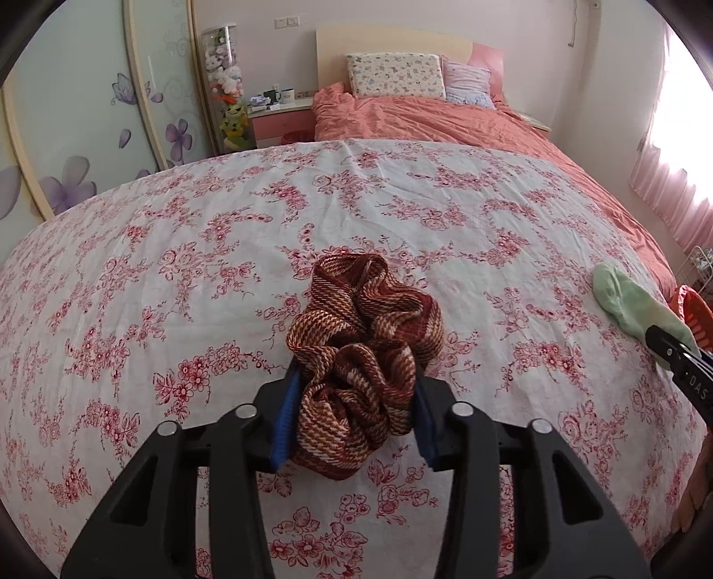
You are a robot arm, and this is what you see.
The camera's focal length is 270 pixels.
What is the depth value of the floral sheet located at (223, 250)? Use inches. approximately 7.1 in
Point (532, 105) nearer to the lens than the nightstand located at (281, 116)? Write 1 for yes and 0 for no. 0
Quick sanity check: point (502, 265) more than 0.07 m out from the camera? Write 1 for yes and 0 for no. 1
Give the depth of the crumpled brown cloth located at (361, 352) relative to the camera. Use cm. approximately 10.0 cm
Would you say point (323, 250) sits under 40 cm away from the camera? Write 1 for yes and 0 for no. 1
